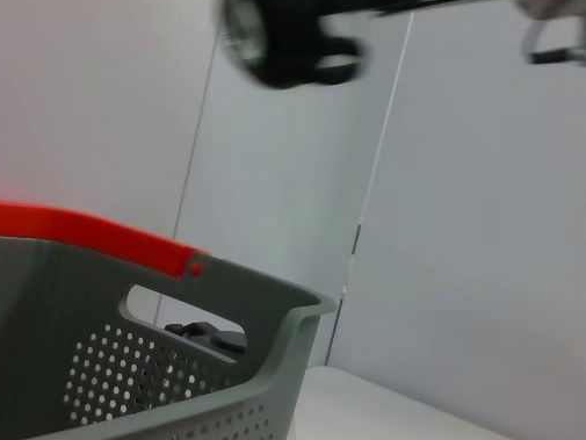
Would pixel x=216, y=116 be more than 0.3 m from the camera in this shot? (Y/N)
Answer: Y
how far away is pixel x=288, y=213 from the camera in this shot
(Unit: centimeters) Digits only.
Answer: 83.8
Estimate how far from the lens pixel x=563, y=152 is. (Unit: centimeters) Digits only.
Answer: 89.7
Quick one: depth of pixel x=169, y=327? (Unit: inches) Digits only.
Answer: 23.5
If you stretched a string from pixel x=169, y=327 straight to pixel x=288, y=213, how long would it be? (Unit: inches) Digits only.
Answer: 11.0
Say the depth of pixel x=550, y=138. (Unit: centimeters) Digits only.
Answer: 90.5
